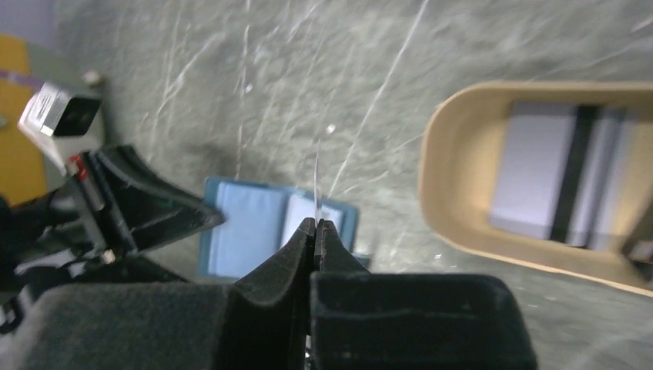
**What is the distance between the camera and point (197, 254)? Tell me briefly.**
Approximately 43.3 cm.

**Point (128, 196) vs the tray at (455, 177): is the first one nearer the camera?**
No

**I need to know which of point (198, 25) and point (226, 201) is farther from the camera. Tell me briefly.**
Looks like point (198, 25).

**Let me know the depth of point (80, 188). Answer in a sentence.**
The camera is 27.9 cm from point (80, 188).

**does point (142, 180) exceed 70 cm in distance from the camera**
No

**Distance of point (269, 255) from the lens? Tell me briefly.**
Estimated at 33.7 cm.

